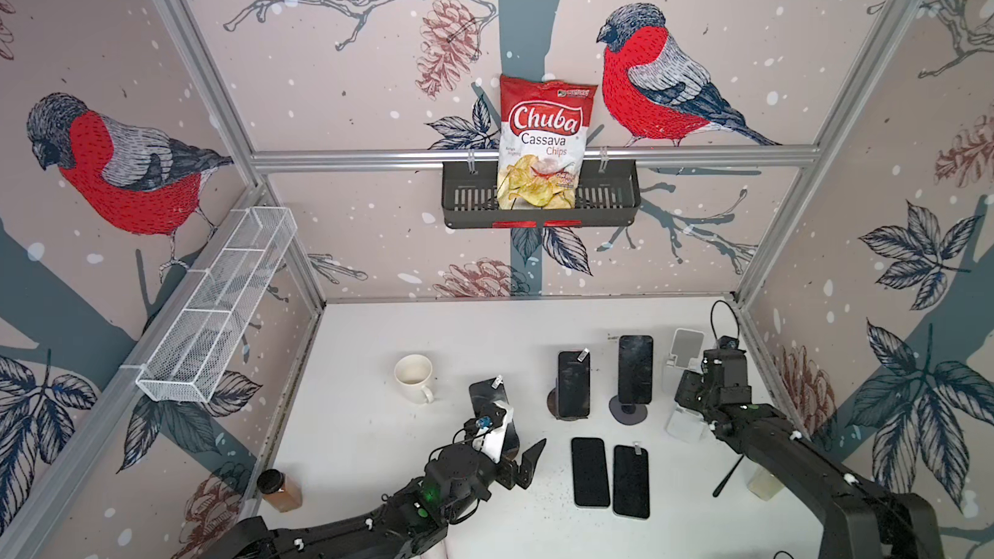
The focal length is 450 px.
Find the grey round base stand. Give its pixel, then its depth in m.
(630, 413), 1.004 m
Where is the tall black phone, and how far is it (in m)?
(635, 377), 0.943 m
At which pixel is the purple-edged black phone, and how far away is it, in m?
(573, 376), 0.957 m
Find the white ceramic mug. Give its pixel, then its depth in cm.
(413, 372), 100.2 cm
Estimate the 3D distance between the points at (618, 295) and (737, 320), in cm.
33.3
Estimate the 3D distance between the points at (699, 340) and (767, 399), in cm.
22.0
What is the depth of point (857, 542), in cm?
42.7
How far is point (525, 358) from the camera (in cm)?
110.9
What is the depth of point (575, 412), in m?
0.96
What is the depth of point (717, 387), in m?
0.71
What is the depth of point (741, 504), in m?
0.90
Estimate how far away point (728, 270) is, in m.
1.22
